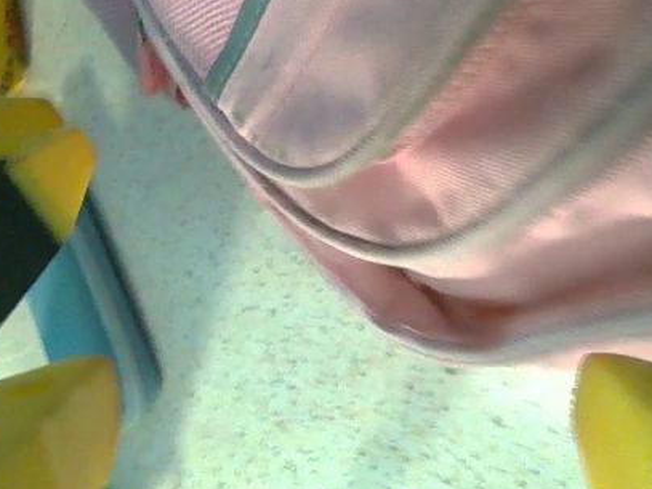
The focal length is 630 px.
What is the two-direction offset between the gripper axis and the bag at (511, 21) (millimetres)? right 33 mm; up 41 mm
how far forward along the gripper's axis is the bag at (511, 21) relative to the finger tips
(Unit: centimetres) 5.7 cm
